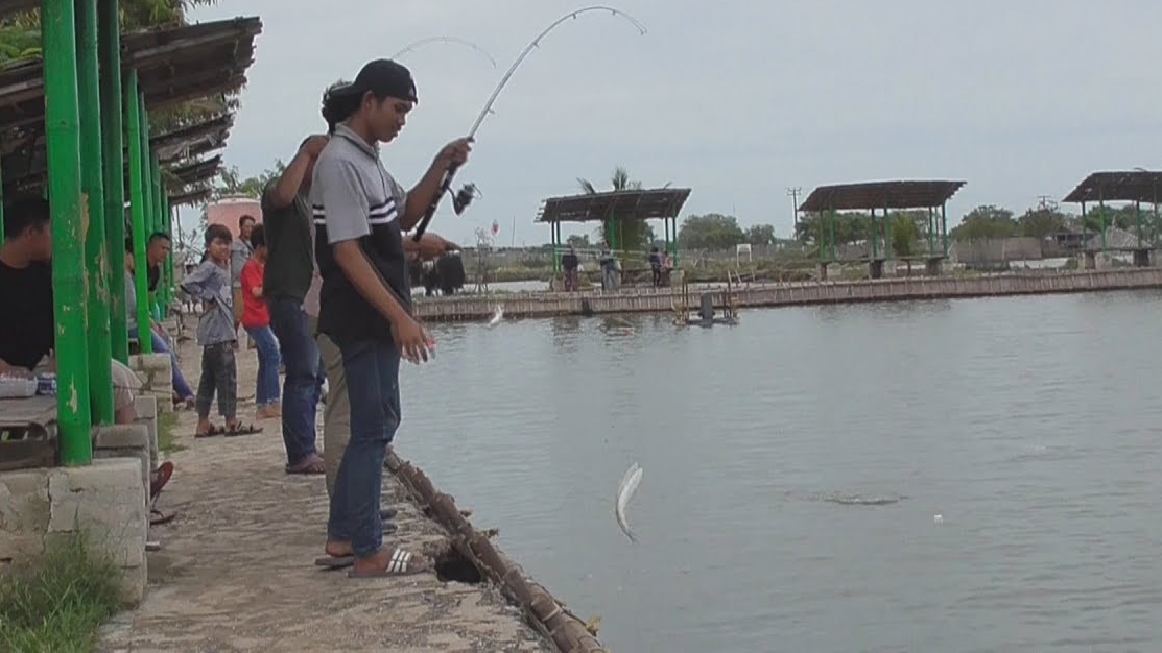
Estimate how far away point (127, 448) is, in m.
5.703
